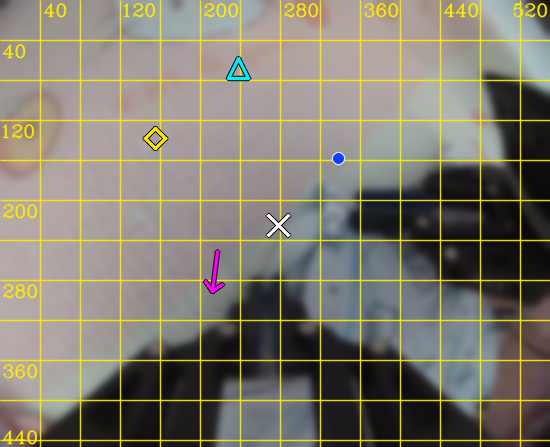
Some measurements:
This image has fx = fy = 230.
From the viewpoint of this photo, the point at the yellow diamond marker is 141 mm away.
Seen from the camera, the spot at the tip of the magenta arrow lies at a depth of 130 mm.
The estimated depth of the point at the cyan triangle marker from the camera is 178 mm.
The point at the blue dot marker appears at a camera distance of 183 mm.
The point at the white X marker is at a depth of 153 mm.
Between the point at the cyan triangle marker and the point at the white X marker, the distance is 156 mm.
